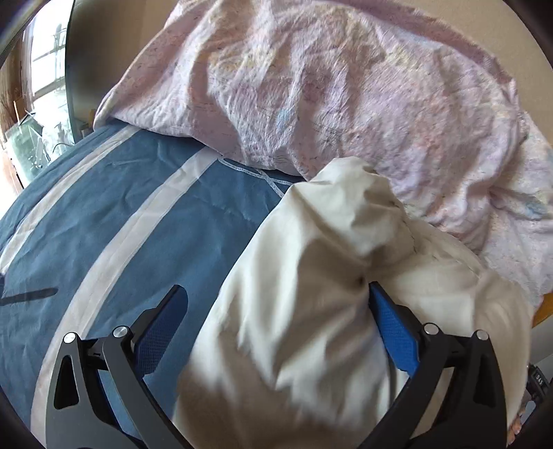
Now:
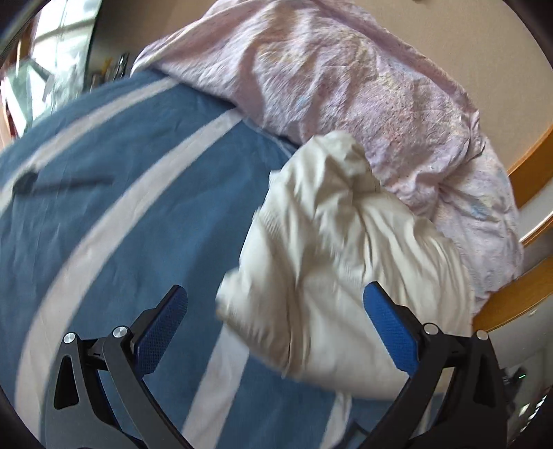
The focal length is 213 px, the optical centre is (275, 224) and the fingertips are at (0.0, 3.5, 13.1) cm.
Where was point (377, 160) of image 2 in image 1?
[412, 182]
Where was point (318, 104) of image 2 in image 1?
[309, 115]
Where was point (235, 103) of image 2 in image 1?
[200, 141]
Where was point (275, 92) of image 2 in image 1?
[243, 113]
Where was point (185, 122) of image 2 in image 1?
[137, 185]
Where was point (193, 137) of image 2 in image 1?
[143, 207]
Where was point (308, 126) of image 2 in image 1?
[302, 152]
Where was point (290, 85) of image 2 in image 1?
[261, 97]
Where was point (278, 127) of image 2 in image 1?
[262, 161]
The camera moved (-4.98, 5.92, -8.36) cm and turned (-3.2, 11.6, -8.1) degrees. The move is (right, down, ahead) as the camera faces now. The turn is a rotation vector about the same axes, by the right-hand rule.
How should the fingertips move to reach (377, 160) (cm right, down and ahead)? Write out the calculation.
Match in image 1: (412, 182)
Lens distortion: too large to triangulate
Depth ≈ 28.5 cm
Right of the camera ≈ 15.3 cm
Down from the camera ≈ -9.6 cm
From the fingertips = (right, down, depth) - fingertips = (15.3, -9.6, 28.5) - (0.0, 3.5, 13.1) = (15.3, -13.1, 15.4) cm
Is that point where the fingertips would close? no
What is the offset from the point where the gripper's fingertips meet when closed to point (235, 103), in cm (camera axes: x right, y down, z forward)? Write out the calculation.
Match in image 1: (200, 141)
Lens distortion: large, but it mostly cancels out here
Corrected for the turn = (200, 141) rotated by (3.2, -11.6, 8.1) degrees = (160, 104)
Disparity in x = 160 - 235 = -75 px
Pixels from centre = 160 - 275 = -115 px
Depth = (focal length · move right - pixels from centre · move ahead) / disparity = (213 · (-4.98) - (-115) · (-8.36)) / (-75) = (-1060.74 - 961.4) / (-75) = -2022.14 / (-75) = 27.0 cm
Right of the camera ≈ -5.8 cm
Down from the camera ≈ -17.6 cm
From the fingertips = (right, down, depth) - fingertips = (-5.8, -17.6, 27.0) - (0.0, 3.5, 13.1) = (-5.8, -21.1, 13.9) cm
Is that point where the fingertips would close? no
